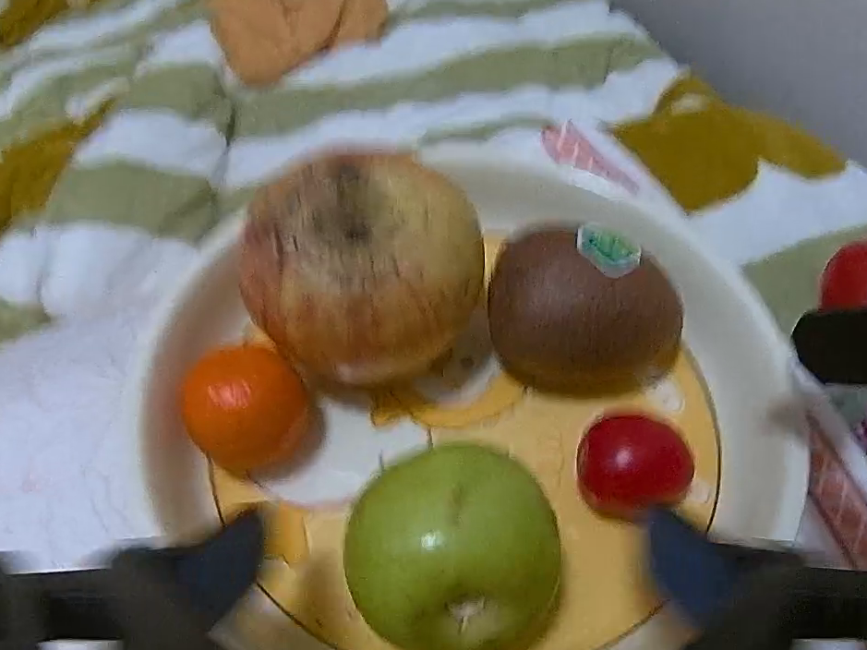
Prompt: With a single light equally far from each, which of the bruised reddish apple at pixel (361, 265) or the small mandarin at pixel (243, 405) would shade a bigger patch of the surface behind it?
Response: the bruised reddish apple

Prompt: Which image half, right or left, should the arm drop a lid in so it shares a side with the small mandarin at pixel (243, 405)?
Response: left

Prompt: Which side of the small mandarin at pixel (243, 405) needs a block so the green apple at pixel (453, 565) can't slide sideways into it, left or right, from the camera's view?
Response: right

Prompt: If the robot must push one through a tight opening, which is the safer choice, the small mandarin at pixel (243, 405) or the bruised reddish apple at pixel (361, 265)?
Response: the small mandarin

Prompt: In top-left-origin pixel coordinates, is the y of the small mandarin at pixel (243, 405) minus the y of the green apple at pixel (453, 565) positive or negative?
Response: negative

